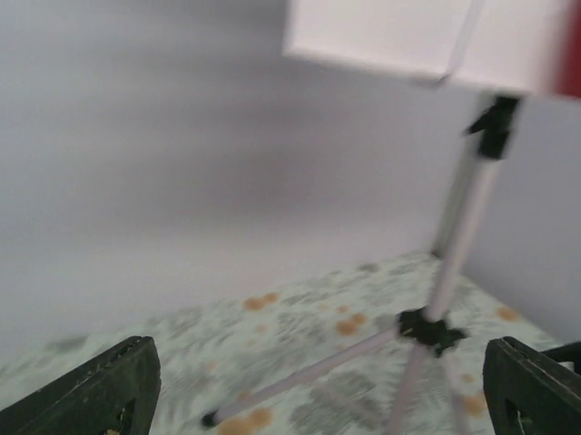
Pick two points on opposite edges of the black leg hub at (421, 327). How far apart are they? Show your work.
Physical size ~ 6.0 cm
Edges: (399, 316), (453, 345)
Size in pixels = sqrt((453 - 399)**2 + (345 - 316)**2) = 61 px
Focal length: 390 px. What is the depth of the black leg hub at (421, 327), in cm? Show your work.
Distance = focal length * physical size / size in pixels = 390 * 6.0 / 61 = 38.4 cm
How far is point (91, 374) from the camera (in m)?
0.072
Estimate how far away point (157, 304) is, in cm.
67.6
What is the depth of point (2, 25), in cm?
41.4
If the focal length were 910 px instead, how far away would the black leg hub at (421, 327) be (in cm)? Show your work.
Distance = focal length * physical size / size in pixels = 910 * 6.0 / 61 = 89.5 cm
